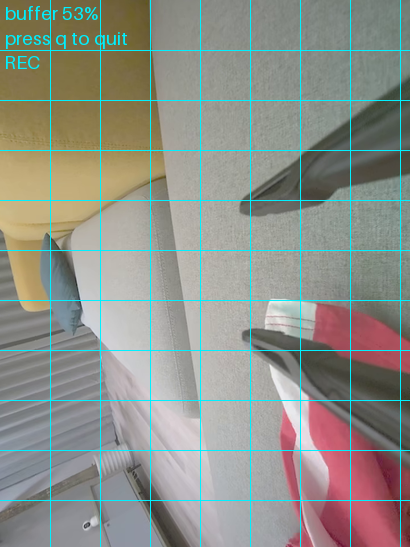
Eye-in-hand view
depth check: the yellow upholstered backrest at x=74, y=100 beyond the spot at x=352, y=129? Yes
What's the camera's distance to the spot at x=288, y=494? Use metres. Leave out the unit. 0.282
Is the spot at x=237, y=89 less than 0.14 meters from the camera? No
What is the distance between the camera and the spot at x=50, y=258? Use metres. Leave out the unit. 1.592
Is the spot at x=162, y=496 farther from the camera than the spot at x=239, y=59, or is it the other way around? spot at x=162, y=496
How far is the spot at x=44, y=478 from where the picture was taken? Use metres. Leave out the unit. 3.267
